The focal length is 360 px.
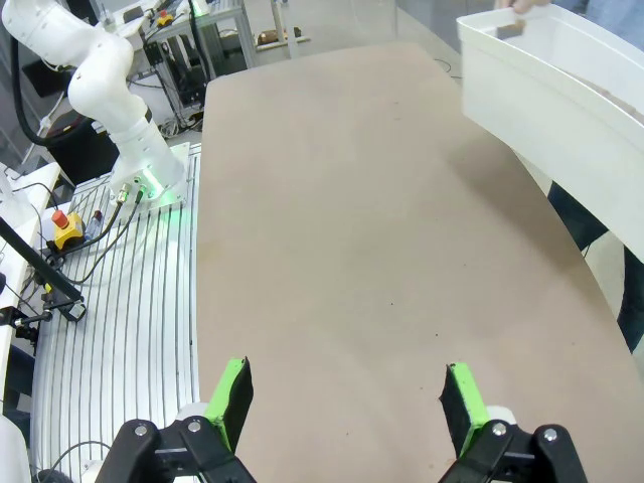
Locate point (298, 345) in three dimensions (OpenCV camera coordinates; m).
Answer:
(-0.032, 0.120, 0.459)

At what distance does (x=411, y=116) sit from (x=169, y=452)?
29.09 inches

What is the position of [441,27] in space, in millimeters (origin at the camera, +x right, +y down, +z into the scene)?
(1178, -2255, 2974)

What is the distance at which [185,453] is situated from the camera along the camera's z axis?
0.260 feet

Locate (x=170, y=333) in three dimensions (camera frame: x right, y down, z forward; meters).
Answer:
(-0.297, 0.156, 0.648)

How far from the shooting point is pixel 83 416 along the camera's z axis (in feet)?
1.84

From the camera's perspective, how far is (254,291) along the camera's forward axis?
512 millimetres

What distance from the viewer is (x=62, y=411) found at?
1.866 ft

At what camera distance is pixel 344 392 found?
41.7 centimetres

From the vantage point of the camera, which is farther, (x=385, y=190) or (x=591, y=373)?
(x=385, y=190)

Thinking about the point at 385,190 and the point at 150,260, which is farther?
the point at 150,260

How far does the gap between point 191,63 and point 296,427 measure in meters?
2.77

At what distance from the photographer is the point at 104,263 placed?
0.77m

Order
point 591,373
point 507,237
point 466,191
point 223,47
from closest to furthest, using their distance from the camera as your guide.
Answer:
1. point 591,373
2. point 507,237
3. point 466,191
4. point 223,47

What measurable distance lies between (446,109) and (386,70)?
0.697 feet

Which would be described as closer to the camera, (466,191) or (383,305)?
(383,305)

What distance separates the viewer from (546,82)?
33.6cm

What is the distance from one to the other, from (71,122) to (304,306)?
7.455ft

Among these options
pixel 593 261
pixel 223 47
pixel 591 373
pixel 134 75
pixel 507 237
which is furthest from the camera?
pixel 223 47

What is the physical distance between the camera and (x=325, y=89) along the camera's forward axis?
0.79m

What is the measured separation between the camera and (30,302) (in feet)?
2.24

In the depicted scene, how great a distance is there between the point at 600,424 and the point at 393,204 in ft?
1.50

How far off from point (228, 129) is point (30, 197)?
2.146ft
